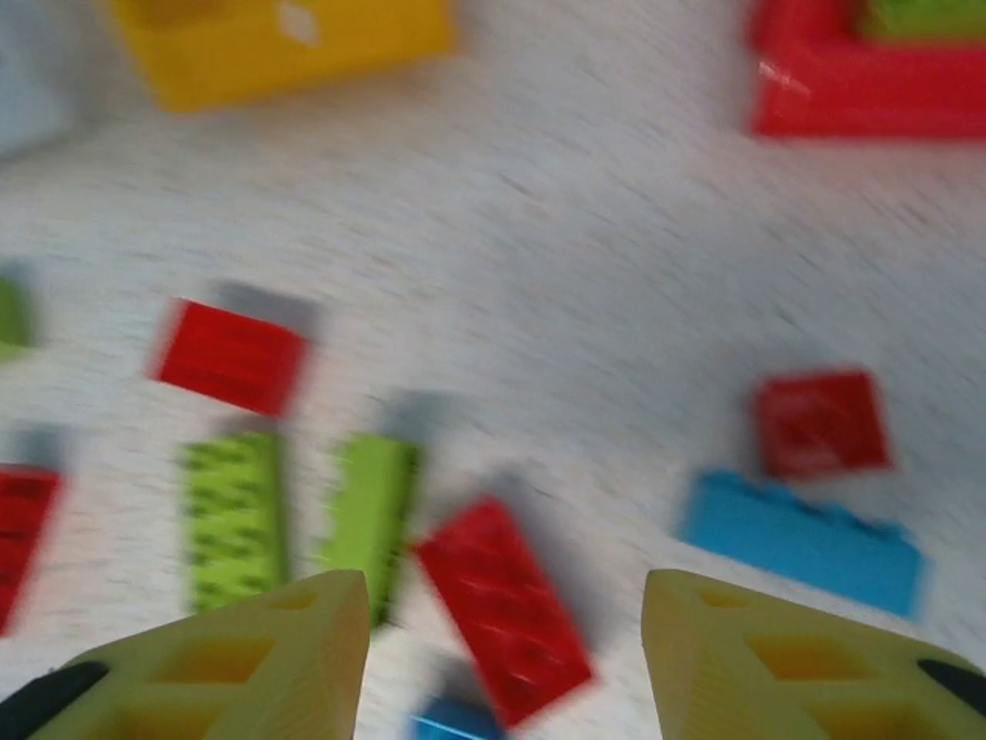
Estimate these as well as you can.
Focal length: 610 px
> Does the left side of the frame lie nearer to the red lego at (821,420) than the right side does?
no
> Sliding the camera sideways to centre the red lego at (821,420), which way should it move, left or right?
right
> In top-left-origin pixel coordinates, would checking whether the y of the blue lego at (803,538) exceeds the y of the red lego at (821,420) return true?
yes
